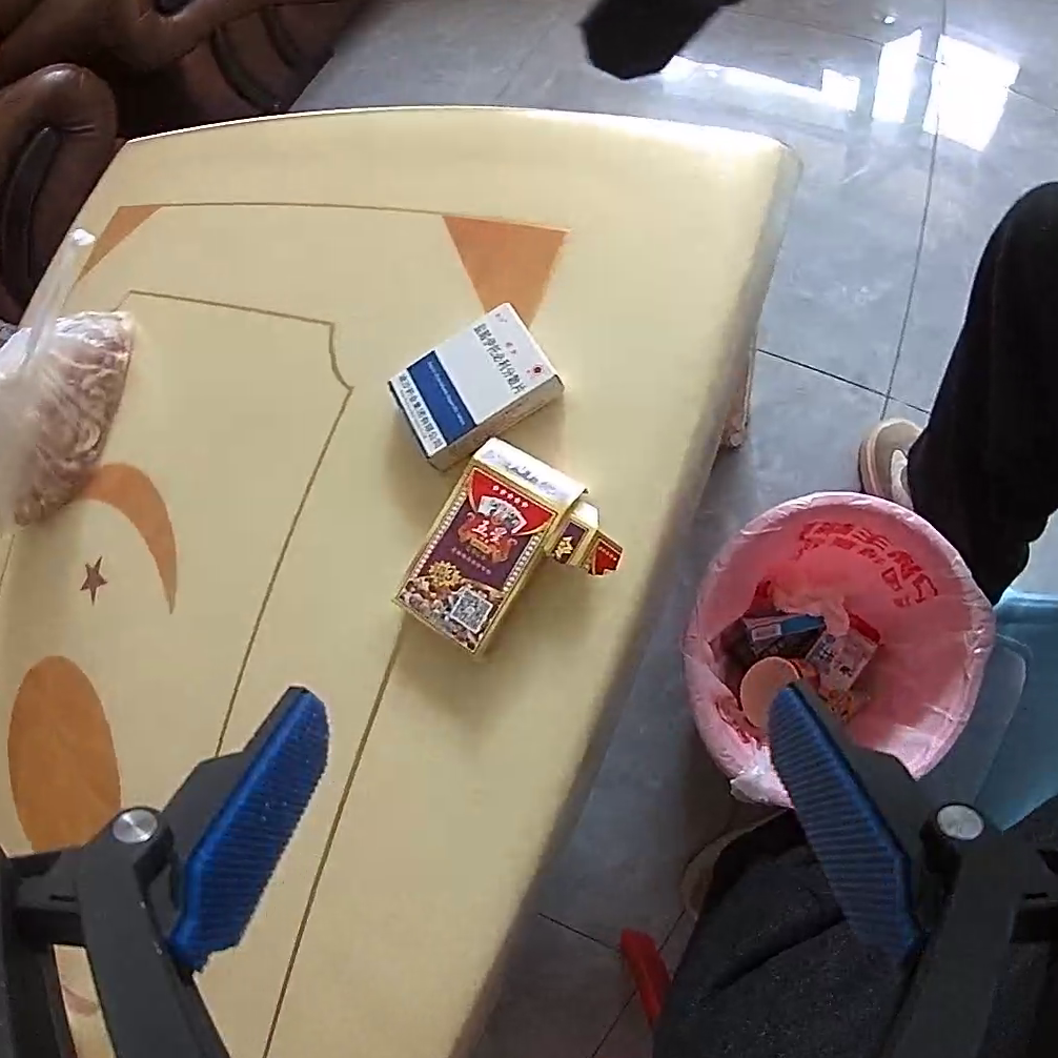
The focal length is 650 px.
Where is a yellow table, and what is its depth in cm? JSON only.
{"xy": [302, 502], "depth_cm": 38.7}
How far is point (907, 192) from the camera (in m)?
0.811
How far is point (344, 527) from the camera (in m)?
0.375
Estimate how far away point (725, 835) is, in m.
0.695
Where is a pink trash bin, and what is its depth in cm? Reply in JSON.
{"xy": [922, 691], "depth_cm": 51.5}
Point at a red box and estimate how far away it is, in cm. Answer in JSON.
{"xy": [475, 549], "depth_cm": 32.7}
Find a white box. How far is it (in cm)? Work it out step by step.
Position in the image: (475, 386)
Endpoints: (409, 429), (538, 344)
Size in the image = √((538 - 409)² + (429 - 344)²) = 154 px
True size ≈ 8.6 cm
Distance = focal length × true size / size in the image = 650 × 8.6 / 154 = 36.3 cm
